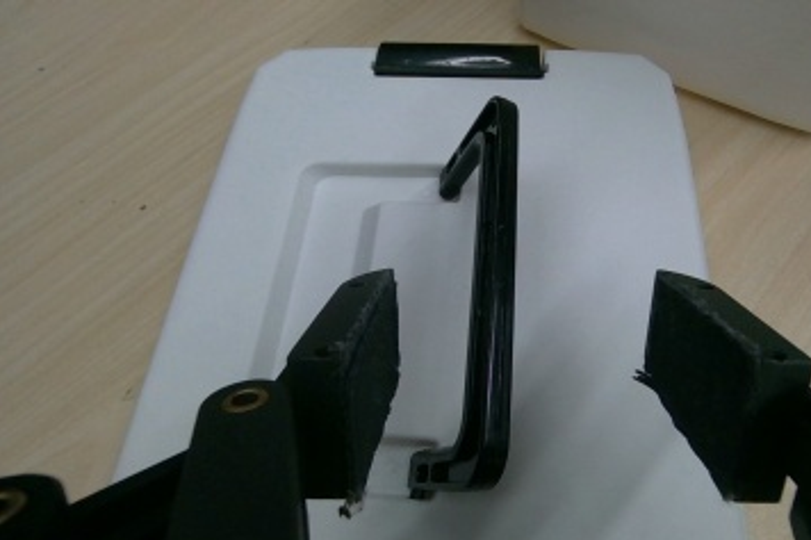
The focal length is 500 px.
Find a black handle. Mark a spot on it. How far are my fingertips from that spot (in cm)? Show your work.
Where the fingertips would meet: at (522, 306), depth ≈ 11.4 cm
Black handle: at (461, 465), depth ≈ 11.3 cm
Forward = object depth - fingertip depth = 11.3 - 11.4 = -0.1 cm
Right of the fingertips ≈ -1.4 cm
Down from the fingertips ≈ 3.6 cm
Straight-line distance = sqrt(forward^2 + right^2 + down^2) = sqrt((-0.1)^2 + (-1.4)^2 + 3.6^2) = 3.9 cm
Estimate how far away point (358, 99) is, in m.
0.20
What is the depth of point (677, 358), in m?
0.09
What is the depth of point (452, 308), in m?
0.16
